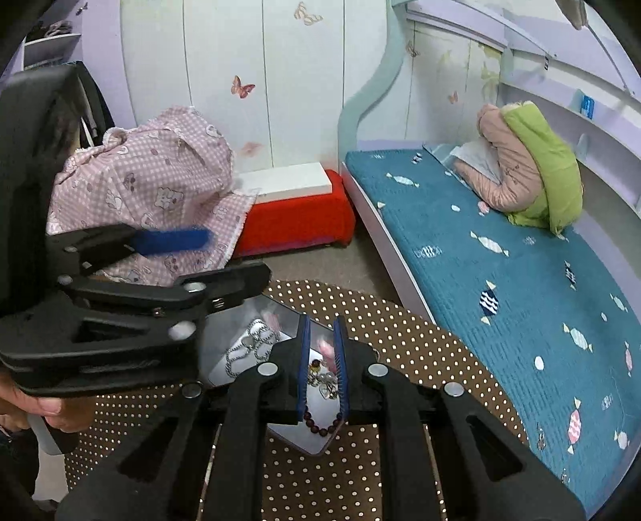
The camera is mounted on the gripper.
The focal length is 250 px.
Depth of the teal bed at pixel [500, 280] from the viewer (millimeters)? That's 641 mm.
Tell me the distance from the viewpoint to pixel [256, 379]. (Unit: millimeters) I'd estimate 67 mm.
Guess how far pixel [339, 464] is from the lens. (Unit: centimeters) Approximately 16.3 cm.
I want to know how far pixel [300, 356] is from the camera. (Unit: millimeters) Maybe 85 mm.
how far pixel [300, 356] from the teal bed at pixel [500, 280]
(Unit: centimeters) Roughly 81.0 cm in a straight line.
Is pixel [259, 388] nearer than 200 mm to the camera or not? Yes.
